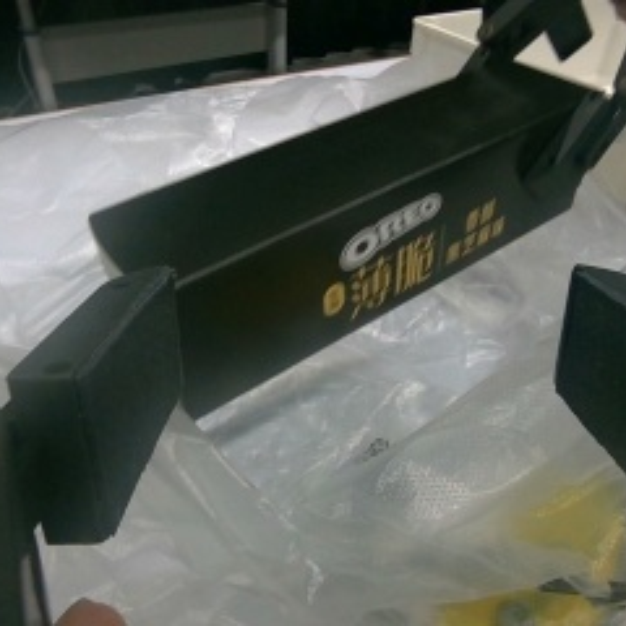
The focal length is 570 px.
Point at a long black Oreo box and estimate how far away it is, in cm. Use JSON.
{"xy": [314, 230], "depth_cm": 16.7}
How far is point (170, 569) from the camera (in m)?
0.17
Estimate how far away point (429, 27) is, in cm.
42.5
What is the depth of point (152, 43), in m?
1.70
